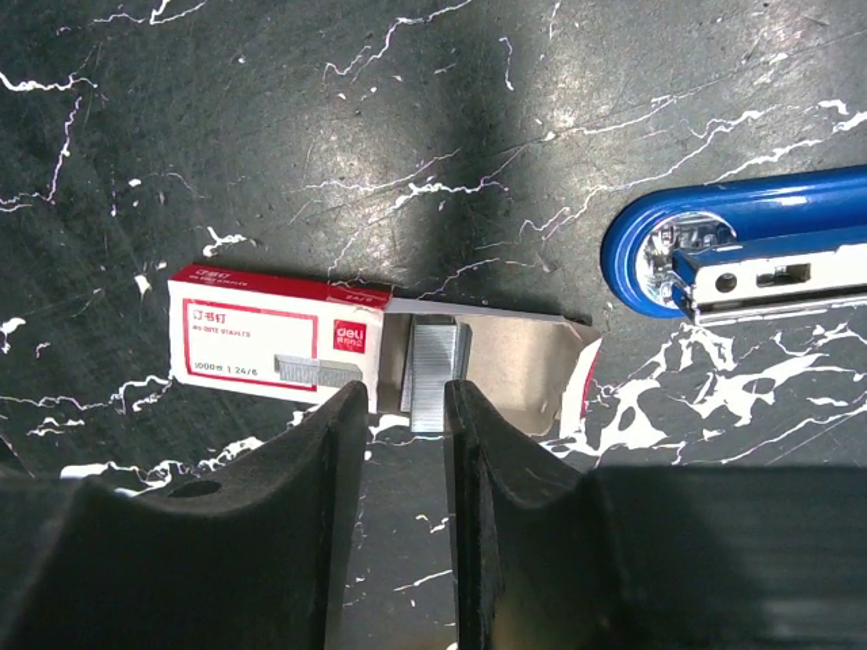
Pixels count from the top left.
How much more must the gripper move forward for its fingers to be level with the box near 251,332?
~2.3 cm
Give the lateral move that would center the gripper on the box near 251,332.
left 4.8 cm
